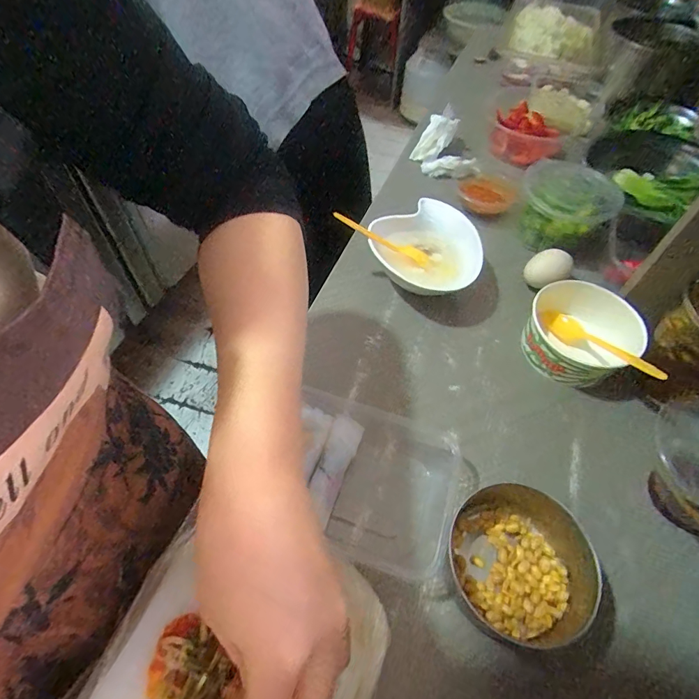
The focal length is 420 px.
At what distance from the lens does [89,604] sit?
0.290 metres

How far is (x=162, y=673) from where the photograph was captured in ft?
0.747

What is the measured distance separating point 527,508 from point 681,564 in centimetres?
13.7

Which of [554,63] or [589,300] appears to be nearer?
[589,300]

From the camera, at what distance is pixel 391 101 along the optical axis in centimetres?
205.3

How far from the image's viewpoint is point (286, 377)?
23.3cm

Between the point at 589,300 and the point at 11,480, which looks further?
the point at 589,300

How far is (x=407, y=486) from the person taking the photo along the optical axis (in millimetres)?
357

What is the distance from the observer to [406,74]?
184.3 centimetres

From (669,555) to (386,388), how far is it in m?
0.265

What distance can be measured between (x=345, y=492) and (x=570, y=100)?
74.1 centimetres

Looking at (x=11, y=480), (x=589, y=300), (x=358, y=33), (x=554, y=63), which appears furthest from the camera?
(x=358, y=33)

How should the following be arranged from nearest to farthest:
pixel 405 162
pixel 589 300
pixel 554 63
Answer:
pixel 589 300 < pixel 405 162 < pixel 554 63

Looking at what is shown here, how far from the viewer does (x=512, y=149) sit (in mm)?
638

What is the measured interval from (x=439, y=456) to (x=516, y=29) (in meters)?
0.882

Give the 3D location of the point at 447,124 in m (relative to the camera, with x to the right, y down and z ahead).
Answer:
(0.139, -0.318, 0.596)

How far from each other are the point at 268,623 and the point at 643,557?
0.324m

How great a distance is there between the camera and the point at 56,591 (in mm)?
267

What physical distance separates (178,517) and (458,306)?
35.8 cm

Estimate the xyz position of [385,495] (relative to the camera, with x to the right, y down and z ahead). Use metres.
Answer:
(0.030, 0.121, 0.350)

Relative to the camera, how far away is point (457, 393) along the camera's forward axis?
40.9cm

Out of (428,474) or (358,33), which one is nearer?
(428,474)

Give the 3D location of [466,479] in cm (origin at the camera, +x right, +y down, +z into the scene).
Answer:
(10.1, 11.3, 36.5)
